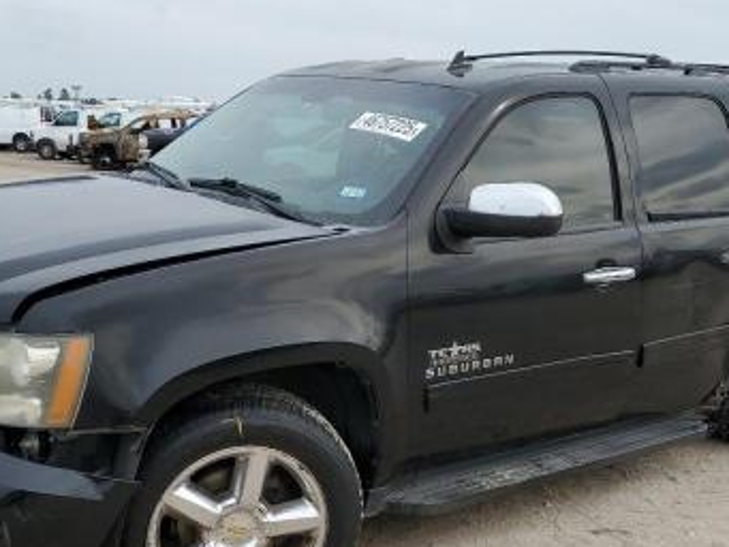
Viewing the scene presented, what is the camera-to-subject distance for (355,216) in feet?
12.0

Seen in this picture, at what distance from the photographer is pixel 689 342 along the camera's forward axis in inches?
182

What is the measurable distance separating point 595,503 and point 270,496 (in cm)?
176

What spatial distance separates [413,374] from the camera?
11.9 feet

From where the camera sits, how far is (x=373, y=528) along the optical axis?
4.24m

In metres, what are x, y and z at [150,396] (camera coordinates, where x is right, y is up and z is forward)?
(-0.58, -0.33, 2.98)

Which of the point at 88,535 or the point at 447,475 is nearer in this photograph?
the point at 88,535

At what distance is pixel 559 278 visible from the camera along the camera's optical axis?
4001 millimetres

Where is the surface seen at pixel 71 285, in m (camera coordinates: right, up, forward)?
(-0.78, -0.03, 2.97)

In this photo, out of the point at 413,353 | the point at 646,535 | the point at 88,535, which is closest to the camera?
the point at 88,535

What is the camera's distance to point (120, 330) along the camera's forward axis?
2956 millimetres

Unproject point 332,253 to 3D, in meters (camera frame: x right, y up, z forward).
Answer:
(-0.10, 0.06, 3.41)

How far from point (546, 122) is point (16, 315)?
2.12 metres

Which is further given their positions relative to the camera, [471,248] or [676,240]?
[676,240]

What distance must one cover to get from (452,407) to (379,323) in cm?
48

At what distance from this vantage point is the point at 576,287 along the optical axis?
13.3 feet

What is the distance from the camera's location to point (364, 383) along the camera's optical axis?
11.6 ft

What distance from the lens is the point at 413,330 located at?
3596mm

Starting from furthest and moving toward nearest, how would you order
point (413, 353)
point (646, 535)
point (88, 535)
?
1. point (646, 535)
2. point (413, 353)
3. point (88, 535)

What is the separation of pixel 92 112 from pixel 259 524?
39.9 meters

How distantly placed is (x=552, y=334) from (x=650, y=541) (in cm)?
94

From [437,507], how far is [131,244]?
52.8 inches
